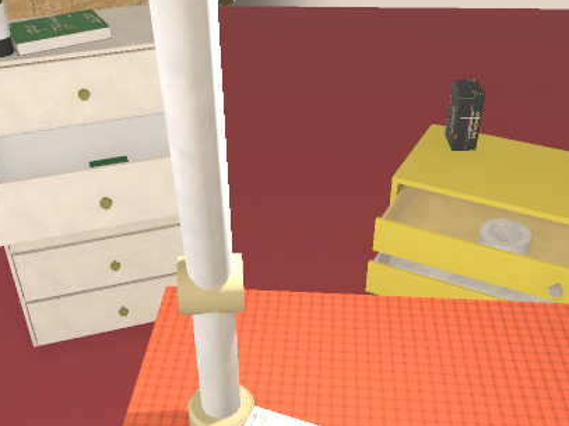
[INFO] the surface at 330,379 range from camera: 81 centimeters.
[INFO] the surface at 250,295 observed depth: 93 centimeters.
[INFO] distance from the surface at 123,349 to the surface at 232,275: 151 centimeters.
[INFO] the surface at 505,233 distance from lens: 171 centimeters.
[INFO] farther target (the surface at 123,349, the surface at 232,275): The surface at 123,349.
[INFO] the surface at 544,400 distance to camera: 78 centimeters.
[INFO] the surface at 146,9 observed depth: 189 centimeters.
